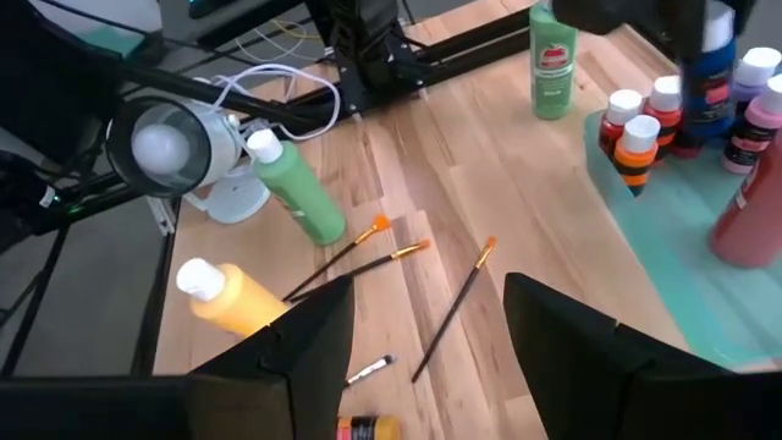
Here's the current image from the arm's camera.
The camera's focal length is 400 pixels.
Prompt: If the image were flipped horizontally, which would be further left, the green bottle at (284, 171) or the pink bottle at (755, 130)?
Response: the pink bottle

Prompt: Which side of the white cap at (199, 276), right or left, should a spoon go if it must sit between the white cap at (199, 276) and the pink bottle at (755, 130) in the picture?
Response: right

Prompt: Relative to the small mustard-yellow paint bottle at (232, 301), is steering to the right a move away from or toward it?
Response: away from

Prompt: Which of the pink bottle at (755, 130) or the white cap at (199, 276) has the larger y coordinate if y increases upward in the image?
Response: the pink bottle

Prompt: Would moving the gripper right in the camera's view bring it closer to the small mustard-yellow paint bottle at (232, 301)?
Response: no

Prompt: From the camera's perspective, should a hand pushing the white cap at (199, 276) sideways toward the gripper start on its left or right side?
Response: left

